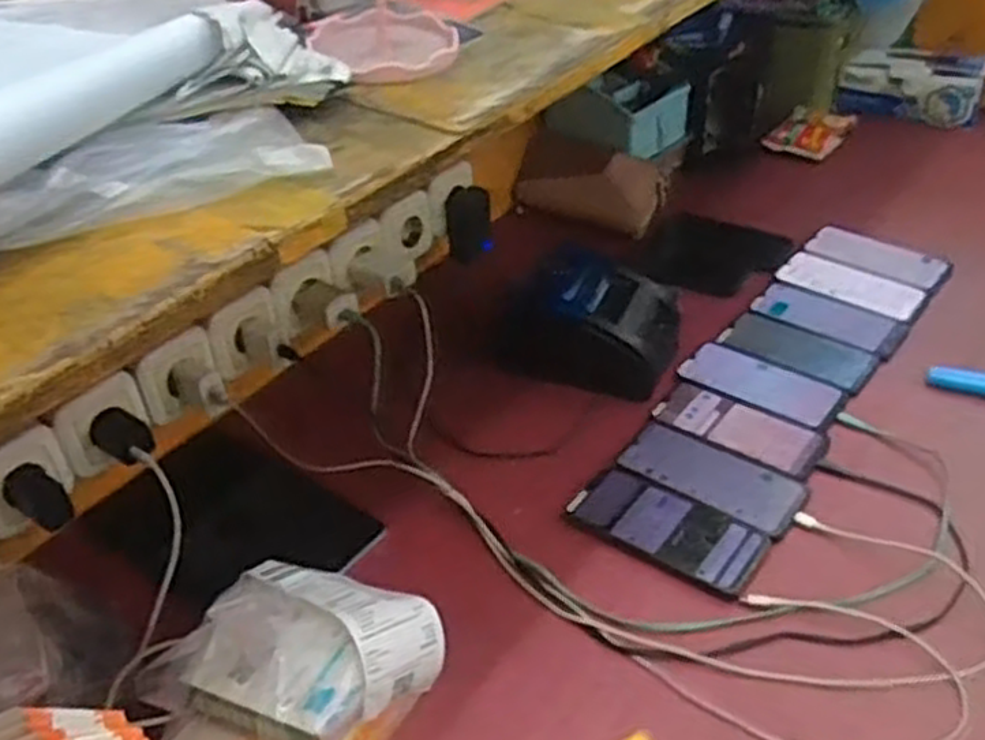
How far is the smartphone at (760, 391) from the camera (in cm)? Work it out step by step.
Opposite edges: (685, 360), (834, 417)
Physical span across the view ≈ 16.7 cm
Span in the image = sqrt((834 - 685)^2 + (417 - 360)^2) = 160 px
Focal length ≈ 940 px
Distance = focal length * physical span / span in the image = 940 * 16.7 / 160 = 98.1 cm
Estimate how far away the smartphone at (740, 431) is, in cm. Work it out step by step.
Opposite edges: (664, 398), (818, 460)
Physical span across the view ≈ 16.4 cm
Span in the image = sqrt((818 - 664)^2 + (460 - 398)^2) = 166 px
Distance = focal length * physical span / span in the image = 940 * 16.4 / 166 = 92.9 cm
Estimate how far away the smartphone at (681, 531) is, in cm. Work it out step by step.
Opposite edges: (581, 490), (754, 572)
Physical span across the view ≈ 16.9 cm
Span in the image = sqrt((754 - 581)^2 + (572 - 490)^2) = 191 px
Distance = focal length * physical span / span in the image = 940 * 16.9 / 191 = 83.2 cm
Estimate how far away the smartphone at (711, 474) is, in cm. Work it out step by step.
Opposite edges: (635, 440), (795, 514)
Physical span across the view ≈ 16.3 cm
Span in the image = sqrt((795 - 635)^2 + (514 - 440)^2) = 176 px
Distance = focal length * physical span / span in the image = 940 * 16.3 / 176 = 87.1 cm
